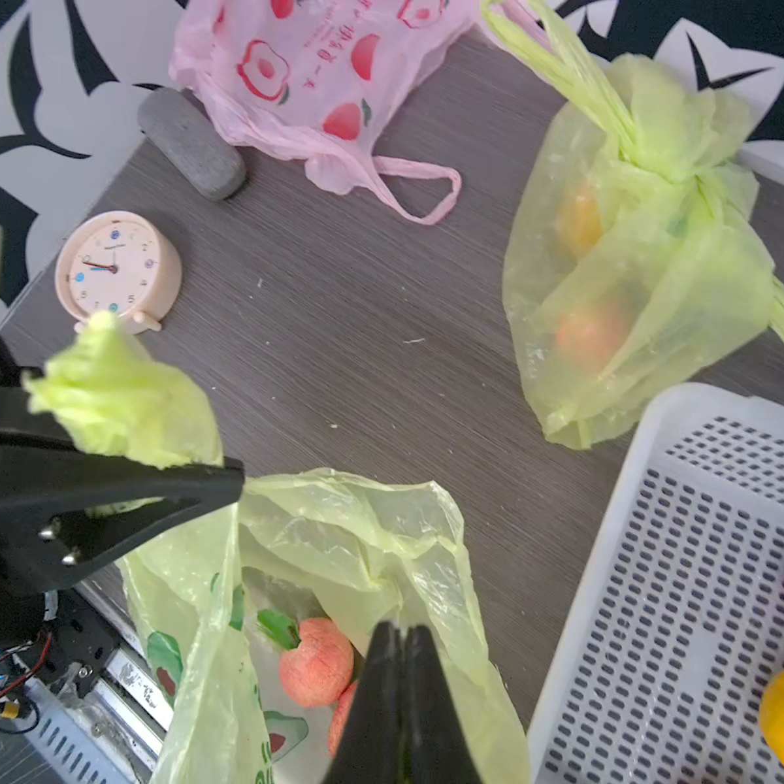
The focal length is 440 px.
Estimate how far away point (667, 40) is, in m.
0.431
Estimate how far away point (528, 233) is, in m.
0.409
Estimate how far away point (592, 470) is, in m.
0.407
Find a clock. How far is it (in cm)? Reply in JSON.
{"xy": [119, 273], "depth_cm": 47.2}
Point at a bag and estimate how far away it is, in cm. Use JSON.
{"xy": [642, 287], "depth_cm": 29.8}
